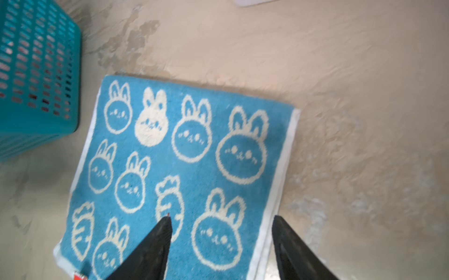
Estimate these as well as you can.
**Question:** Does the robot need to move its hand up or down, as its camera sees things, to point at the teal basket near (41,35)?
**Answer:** up

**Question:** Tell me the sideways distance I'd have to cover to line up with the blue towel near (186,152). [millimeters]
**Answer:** left 38 mm

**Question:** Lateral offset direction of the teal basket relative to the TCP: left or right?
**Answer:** left

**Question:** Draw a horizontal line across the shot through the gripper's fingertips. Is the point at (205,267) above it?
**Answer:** no

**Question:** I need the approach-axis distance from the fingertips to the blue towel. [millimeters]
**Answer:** 89 mm

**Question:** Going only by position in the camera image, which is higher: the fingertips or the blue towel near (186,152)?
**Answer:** the blue towel near (186,152)

